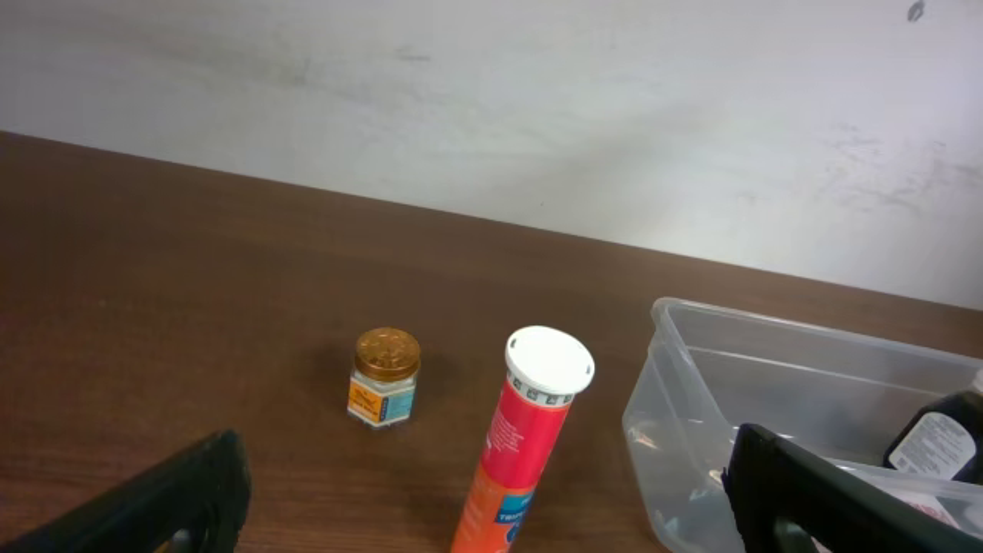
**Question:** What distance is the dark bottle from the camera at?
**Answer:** 0.34 m.

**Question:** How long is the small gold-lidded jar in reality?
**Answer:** 0.06 m.

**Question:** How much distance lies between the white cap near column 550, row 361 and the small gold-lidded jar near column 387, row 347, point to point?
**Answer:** 0.15 m.

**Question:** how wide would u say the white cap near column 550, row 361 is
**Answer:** 0.03 m.

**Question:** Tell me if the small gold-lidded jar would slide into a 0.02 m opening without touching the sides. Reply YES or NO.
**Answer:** NO.

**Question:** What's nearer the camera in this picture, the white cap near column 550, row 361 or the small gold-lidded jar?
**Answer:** The white cap.

